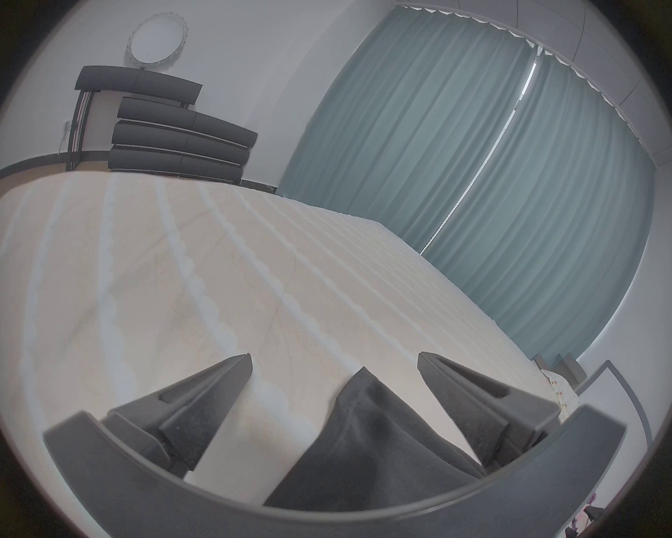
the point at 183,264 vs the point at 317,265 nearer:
point at 183,264
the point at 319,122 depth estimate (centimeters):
156
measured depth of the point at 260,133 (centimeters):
139
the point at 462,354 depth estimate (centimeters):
29
